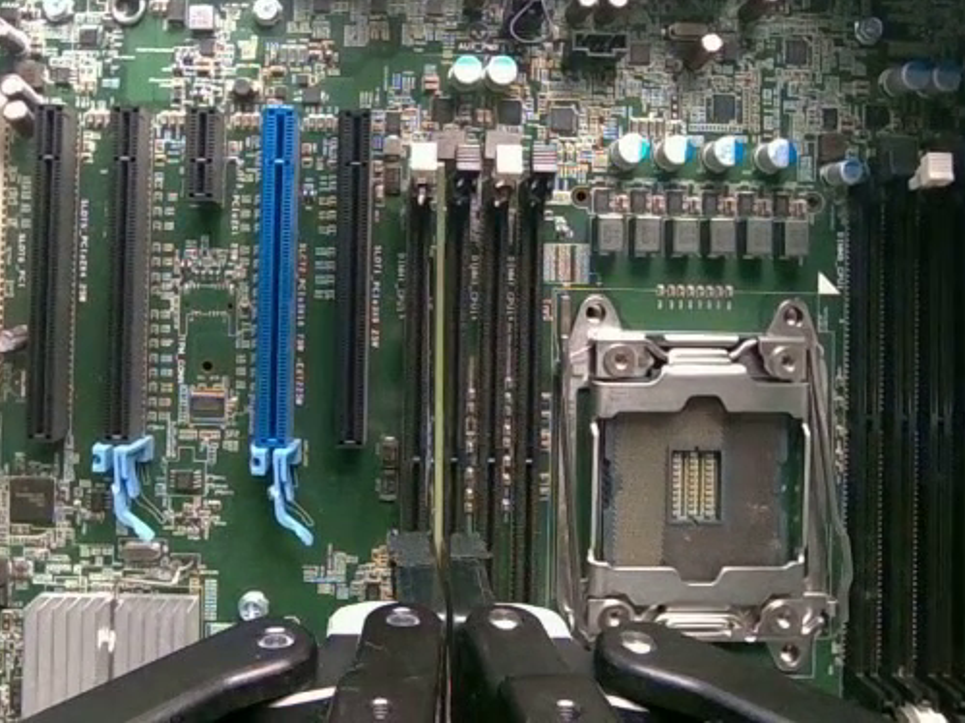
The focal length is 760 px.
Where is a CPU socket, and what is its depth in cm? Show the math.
Location: (693, 472)
Edge pixels: (558, 481), (835, 487)
Size in pixels = sqrt((835 - 558)^2 + (487 - 481)^2) = 277 px
Actual size: about 7.7 cm
Distance = focal length * actual size / size in pixels = 760 * 7.7 / 277 = 21.1 cm
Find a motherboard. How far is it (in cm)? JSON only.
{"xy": [225, 298], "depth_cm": 21.1}
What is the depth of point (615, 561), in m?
0.208
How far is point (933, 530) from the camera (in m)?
0.210
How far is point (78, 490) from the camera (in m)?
0.209
